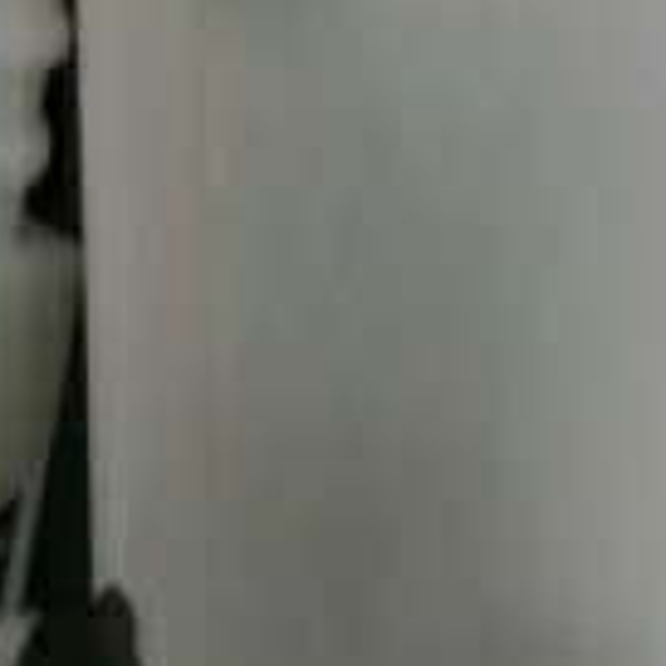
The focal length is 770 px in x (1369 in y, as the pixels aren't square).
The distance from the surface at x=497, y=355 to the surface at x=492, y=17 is 2.9 cm.
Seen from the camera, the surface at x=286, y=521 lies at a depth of 12.3 cm.
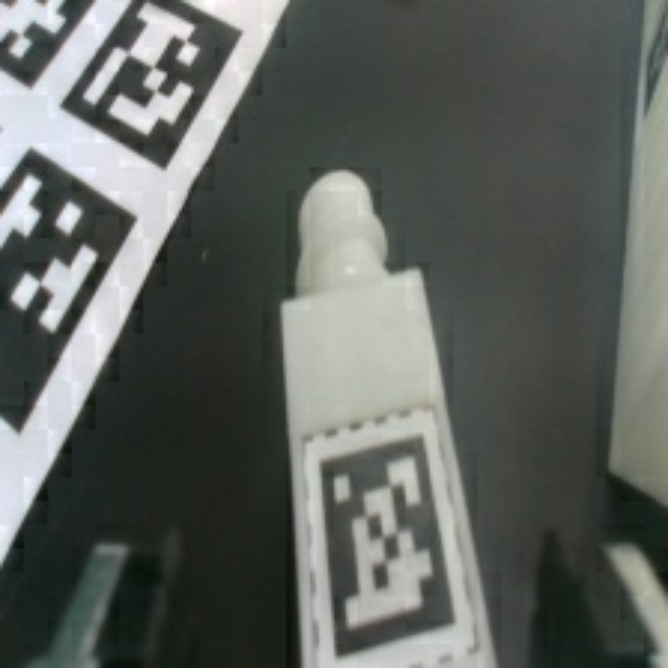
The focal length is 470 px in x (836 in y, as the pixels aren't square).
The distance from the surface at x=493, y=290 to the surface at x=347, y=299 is 5.5 cm.
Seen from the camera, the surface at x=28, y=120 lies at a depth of 16.7 cm.
